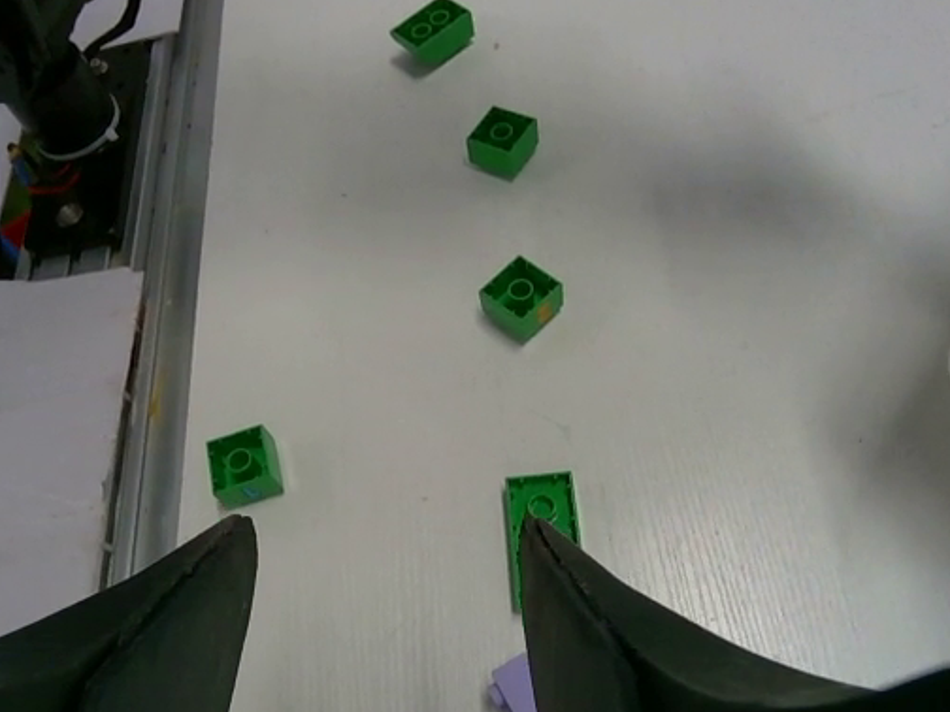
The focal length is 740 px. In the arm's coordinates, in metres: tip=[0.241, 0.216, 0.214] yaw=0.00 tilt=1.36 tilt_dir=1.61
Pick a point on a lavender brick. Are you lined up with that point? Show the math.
Lavender brick: at (515, 699)
Where the gripper would land if it went straight down: (478, 693)
Error right in the image ≈ 0.017 m
Error up in the image ≈ -0.007 m
Image right, in the arm's axes = (cos(yaw), sin(yaw)) = (cos(0.00), sin(0.00)) = (1.000, 0.000)
Image up, in the arm's axes = (-sin(yaw), cos(yaw)) = (0.000, 1.000)
Move = error right × image right + error up × image up = 0.017 × (1.000, 0.000) + (-0.007) × (0.000, 1.000) = (0.017, -0.007) m
Goal = tip + move = (0.241, 0.216) + (0.017, -0.007) = (0.258, 0.209) m
Length of the move = √(0.017² + (-0.007)²) = 0.018 m
Lined up (within 0.02 m)? 0.018 < 0.02, so yes
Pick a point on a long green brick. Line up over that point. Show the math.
Long green brick: at (538, 494)
Where the gripper would land if it went straight down: (478, 693)
Error right in the image ≈ 0.032 m
Error up in the image ≈ 0.089 m
Image right, in the arm's axes = (cos(yaw), sin(yaw)) = (cos(0.00), sin(0.00)) = (1.000, 0.000)
Image up, in the arm's axes = (-sin(yaw), cos(yaw)) = (0.000, 1.000)
Move = error right × image right + error up × image up = 0.032 × (1.000, 0.000) + 0.089 × (0.000, 1.000) = (0.032, 0.089) m
Goal = tip + move = (0.241, 0.216) + (0.032, 0.089) = (0.273, 0.305) m
Length of the move = √(0.032² + 0.089²) = 0.095 m
Lined up before moving (within 0.02 m)? 0.095 ≥ 0.02, so no
